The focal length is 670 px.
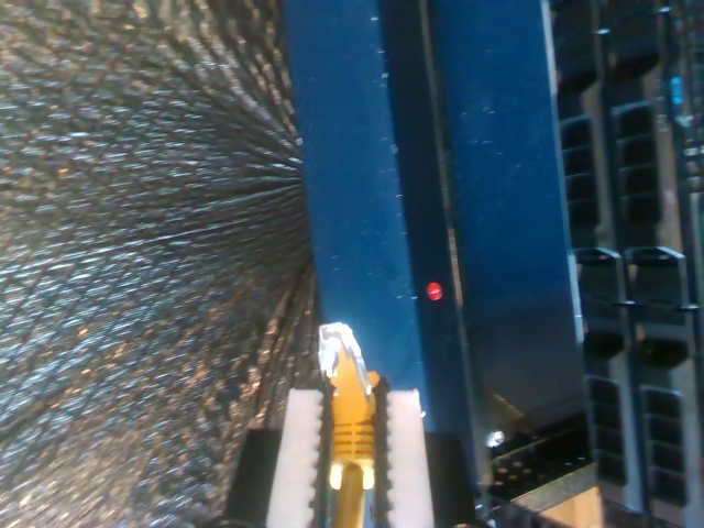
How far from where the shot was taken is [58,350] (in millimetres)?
281

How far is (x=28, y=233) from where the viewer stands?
27.6 centimetres

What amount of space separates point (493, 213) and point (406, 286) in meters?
0.073

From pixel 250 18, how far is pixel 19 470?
22.5 cm

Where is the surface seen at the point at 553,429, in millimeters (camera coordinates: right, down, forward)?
(132, 115, 459)

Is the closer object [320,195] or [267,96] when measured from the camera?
[267,96]

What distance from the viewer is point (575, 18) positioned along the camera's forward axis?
277 mm

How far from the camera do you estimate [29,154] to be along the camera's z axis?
0.276 metres

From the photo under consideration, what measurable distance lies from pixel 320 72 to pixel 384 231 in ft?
0.334

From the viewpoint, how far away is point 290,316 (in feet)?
1.105

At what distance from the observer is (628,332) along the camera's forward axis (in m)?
0.277

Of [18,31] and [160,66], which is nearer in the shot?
[18,31]

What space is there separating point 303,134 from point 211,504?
18.4cm

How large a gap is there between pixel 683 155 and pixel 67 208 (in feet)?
0.799

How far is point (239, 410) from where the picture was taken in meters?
0.318

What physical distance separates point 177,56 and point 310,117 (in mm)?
95

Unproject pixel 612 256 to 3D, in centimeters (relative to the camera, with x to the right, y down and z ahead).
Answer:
(10.3, -0.2, 27.6)

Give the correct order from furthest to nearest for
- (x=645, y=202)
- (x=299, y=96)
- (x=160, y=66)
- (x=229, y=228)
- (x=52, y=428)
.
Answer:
(x=299, y=96) → (x=229, y=228) → (x=160, y=66) → (x=52, y=428) → (x=645, y=202)

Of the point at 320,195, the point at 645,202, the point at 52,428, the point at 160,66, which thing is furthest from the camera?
the point at 320,195

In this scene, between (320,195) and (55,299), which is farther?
(320,195)

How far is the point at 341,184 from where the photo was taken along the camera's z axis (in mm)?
396

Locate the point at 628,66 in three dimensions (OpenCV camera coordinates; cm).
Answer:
(10.2, -7.4, 25.8)

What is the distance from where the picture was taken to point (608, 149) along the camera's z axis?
0.268 metres
